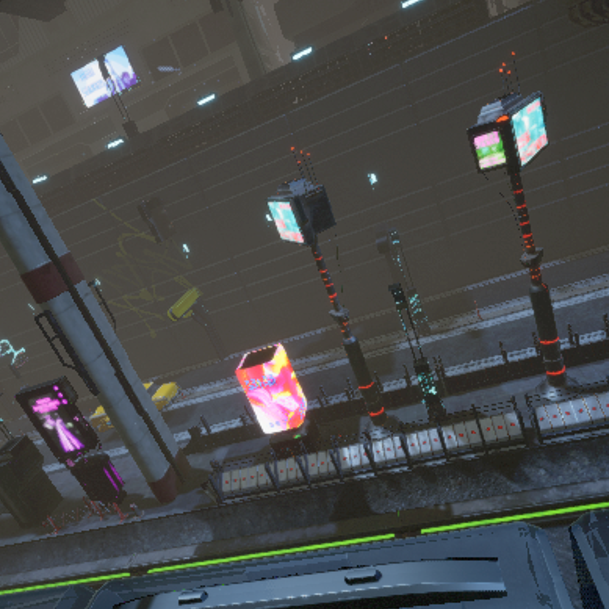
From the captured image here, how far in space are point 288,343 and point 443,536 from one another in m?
17.4

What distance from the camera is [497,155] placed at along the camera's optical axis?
45.9ft

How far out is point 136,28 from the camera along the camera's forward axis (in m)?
40.4

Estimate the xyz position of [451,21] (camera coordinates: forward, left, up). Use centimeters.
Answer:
(2479, -677, 1303)

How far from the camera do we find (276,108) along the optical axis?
89.8 ft

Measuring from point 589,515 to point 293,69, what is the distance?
23.6 meters

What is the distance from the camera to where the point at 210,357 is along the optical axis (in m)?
33.0

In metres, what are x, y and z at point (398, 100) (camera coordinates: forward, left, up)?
(25.78, -4.55, 9.87)

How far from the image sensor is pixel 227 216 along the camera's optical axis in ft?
96.2

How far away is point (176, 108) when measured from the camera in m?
42.2

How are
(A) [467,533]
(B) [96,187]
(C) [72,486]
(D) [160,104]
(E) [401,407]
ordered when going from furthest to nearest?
(D) [160,104] > (B) [96,187] > (C) [72,486] > (E) [401,407] > (A) [467,533]

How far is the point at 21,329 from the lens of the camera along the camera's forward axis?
34.3m

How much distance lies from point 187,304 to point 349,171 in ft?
38.8

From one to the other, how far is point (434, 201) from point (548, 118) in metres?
6.28

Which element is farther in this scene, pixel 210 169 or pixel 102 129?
pixel 102 129

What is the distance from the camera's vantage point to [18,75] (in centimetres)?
4294

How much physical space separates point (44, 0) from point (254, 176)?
16.4 metres

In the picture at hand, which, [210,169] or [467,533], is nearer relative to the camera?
[467,533]

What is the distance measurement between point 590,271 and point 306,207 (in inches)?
661

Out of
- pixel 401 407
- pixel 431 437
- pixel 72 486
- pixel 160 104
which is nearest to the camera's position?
pixel 431 437

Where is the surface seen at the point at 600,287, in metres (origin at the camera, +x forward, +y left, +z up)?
(22.95, -13.11, 0.66)

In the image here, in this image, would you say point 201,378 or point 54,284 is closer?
point 54,284

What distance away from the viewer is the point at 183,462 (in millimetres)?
20609
